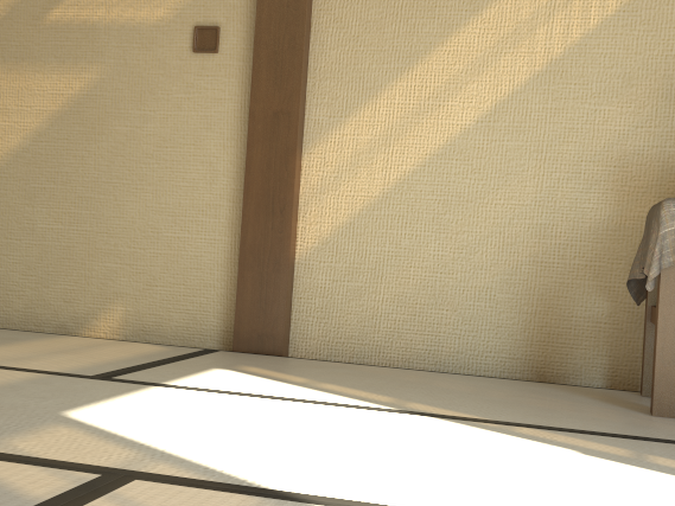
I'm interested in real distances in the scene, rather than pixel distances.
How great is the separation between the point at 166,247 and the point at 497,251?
1.22 m

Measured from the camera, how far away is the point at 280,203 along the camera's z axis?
147 inches

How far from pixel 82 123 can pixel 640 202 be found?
2.06m

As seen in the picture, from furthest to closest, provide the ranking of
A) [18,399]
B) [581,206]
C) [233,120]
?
[233,120] > [581,206] > [18,399]

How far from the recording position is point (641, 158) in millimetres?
3556

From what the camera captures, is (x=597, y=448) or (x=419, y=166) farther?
(x=419, y=166)

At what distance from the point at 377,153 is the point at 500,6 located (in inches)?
26.0

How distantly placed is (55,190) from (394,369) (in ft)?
4.91

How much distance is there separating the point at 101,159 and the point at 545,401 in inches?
75.7

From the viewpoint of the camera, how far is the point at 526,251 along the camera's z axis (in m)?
3.63

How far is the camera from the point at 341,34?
12.4 ft

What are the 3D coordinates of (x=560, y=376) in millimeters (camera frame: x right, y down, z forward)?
(746, 413, 3606)

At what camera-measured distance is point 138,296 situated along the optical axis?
3.94 meters

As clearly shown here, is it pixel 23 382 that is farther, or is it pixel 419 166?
pixel 419 166

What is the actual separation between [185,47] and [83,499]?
264cm

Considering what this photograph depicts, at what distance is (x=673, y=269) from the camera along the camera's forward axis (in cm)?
291

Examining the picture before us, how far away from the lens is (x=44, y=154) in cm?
403

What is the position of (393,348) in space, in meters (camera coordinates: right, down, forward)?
(0.19, 0.34, 3.73)

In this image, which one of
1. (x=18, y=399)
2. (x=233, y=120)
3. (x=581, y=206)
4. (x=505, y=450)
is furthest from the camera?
(x=233, y=120)

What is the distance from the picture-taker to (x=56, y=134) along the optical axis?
4.02 m

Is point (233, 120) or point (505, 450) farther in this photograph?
point (233, 120)

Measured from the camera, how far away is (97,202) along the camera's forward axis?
398 cm

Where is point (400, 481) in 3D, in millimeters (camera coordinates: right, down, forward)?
(107, 393, 1838)
